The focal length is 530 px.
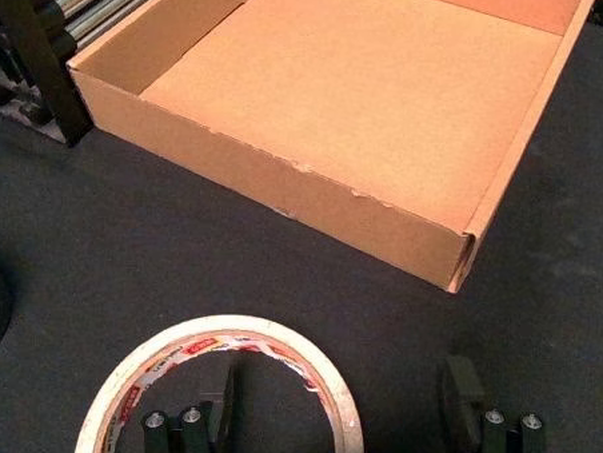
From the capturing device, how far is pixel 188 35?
30.1 cm

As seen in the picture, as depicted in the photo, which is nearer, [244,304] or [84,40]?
[244,304]

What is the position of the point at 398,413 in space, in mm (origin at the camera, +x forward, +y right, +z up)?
(182, 34, -65)

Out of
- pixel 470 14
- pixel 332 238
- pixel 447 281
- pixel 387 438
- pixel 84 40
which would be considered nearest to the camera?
pixel 387 438

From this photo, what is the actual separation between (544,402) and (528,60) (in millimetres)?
193

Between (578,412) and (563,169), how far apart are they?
0.115m

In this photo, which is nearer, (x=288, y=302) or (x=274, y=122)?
(x=288, y=302)

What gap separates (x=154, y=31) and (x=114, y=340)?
164 millimetres

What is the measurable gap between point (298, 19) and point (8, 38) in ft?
0.543

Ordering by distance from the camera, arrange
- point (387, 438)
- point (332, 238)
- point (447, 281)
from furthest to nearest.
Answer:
point (332, 238), point (447, 281), point (387, 438)

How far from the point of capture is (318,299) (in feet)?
0.687

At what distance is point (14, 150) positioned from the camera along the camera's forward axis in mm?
268

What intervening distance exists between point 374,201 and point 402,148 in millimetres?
72

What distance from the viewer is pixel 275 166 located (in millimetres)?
209

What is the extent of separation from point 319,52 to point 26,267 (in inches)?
7.42

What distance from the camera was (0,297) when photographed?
0.208 metres

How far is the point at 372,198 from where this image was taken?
0.191m

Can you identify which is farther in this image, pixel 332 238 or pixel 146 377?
pixel 332 238

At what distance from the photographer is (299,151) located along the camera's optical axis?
256mm

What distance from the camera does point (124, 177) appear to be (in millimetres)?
253

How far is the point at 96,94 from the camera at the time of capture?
24.6 cm

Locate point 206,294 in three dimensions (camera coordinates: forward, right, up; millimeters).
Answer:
(213, -38, -27)

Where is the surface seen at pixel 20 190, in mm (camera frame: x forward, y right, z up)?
(252, -133, 17)
